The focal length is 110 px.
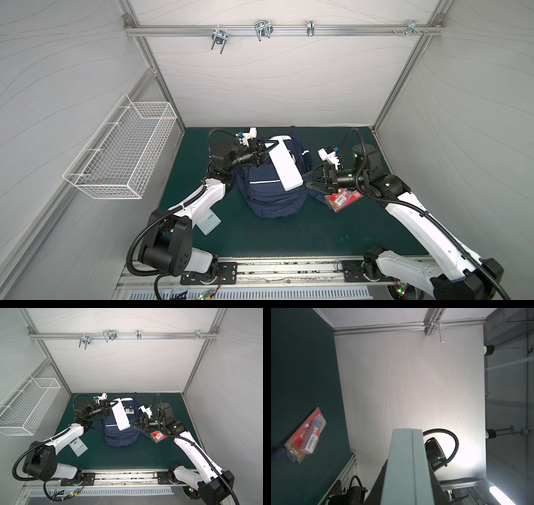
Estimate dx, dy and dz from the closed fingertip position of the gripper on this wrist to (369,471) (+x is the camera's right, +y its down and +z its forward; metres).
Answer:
(-0.227, 0.366, 0.677)

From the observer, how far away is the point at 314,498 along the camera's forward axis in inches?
15.78

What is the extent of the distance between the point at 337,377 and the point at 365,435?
1.216 ft

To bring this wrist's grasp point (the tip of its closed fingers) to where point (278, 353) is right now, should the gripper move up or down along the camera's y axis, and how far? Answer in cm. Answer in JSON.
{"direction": "up", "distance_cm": 18.6}

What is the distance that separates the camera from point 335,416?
56.1 centimetres

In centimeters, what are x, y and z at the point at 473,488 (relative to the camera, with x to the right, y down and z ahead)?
(4.1, 4.4, 6.3)

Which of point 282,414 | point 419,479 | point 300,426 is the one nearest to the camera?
point 419,479

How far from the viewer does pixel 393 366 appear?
691 millimetres

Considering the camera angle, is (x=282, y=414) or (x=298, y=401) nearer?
(x=282, y=414)

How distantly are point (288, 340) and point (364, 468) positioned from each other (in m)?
0.728

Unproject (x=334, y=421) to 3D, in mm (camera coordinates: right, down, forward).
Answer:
(-336, 68, 558)

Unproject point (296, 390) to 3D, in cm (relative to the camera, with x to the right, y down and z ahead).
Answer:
(-33.7, -4.7, 35.8)

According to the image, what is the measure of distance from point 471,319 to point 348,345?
74.7 cm

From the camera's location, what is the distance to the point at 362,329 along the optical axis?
0.641 m

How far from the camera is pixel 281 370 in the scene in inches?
12.41

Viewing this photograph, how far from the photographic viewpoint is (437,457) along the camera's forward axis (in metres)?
0.337

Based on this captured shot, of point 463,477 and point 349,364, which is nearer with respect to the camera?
point 463,477

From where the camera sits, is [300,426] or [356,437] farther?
[356,437]

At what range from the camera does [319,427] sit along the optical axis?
0.422 meters

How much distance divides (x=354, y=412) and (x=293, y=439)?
1.262 ft

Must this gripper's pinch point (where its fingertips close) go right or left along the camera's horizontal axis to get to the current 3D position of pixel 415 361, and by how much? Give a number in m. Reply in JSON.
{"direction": "right", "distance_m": 0.081}

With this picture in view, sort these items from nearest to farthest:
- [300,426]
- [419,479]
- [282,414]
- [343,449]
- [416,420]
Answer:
1. [419,479]
2. [282,414]
3. [300,426]
4. [343,449]
5. [416,420]

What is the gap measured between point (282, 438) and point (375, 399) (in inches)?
17.73

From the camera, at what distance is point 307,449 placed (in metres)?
0.359

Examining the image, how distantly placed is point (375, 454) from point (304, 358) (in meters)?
0.609

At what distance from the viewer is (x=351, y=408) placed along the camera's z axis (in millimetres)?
711

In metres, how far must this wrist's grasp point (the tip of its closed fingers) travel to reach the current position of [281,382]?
0.417
